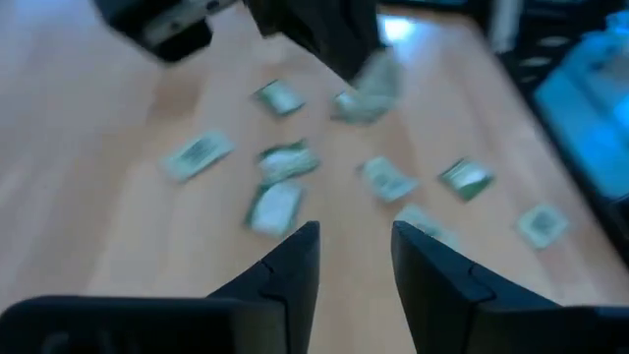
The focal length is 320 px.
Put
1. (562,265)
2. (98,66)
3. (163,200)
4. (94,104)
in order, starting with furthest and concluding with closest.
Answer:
(98,66)
(94,104)
(562,265)
(163,200)

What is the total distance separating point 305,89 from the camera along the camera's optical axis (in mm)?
386

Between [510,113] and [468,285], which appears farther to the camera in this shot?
[510,113]

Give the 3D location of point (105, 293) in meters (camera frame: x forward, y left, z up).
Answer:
(0.222, 0.149, -0.079)

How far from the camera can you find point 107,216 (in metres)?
0.25

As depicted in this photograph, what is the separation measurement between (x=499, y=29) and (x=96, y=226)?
607mm

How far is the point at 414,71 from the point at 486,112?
0.11 m

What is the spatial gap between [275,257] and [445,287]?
0.04m

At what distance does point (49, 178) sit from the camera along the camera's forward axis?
266 millimetres

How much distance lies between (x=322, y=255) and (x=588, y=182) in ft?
1.06

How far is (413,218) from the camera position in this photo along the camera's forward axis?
11.71 inches

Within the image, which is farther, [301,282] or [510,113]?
[510,113]

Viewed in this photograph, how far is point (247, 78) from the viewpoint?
38.2 centimetres

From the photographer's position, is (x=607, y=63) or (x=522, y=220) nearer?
(x=522, y=220)

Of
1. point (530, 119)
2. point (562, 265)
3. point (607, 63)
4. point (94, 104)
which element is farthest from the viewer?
point (607, 63)

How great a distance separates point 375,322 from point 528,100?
15.34 inches

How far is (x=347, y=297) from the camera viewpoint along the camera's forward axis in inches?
9.70

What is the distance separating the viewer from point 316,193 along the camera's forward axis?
0.30 meters

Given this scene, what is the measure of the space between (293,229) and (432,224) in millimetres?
131

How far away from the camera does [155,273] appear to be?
0.769ft

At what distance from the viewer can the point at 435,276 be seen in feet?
0.23

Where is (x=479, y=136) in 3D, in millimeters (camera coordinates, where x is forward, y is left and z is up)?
(385, -197, 54)

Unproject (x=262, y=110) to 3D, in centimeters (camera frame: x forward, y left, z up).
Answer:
(35.4, 6.1, 7.8)
